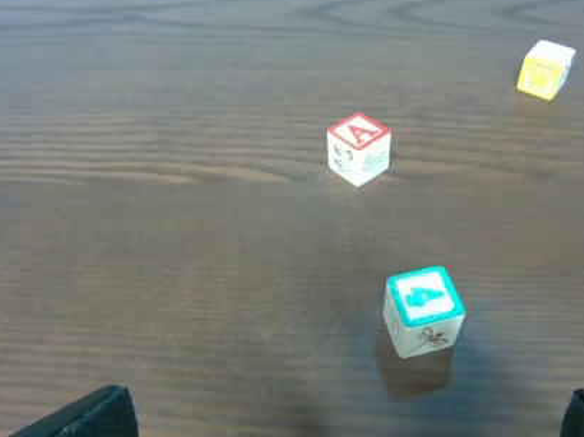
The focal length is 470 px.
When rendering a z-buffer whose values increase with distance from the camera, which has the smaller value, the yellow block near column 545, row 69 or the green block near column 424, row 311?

The green block.

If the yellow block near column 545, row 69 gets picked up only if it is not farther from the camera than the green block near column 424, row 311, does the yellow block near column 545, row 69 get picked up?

No.

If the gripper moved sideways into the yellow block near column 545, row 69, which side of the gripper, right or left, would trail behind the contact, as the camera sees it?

Left.

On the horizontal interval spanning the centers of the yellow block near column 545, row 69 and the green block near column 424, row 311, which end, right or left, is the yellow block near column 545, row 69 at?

Right.

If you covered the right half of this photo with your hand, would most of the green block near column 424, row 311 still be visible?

No.

